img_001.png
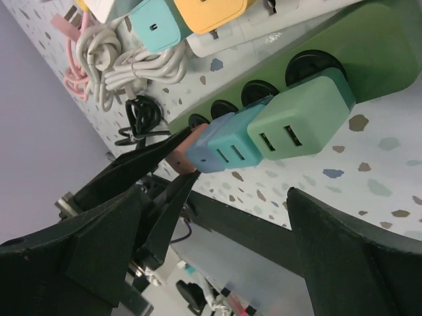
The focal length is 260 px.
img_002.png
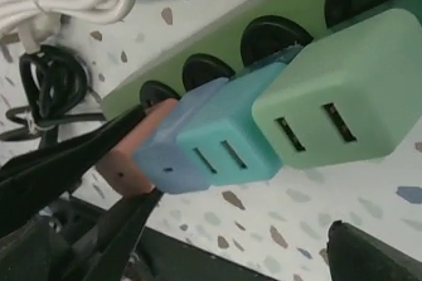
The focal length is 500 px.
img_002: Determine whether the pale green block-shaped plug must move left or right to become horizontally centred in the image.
left
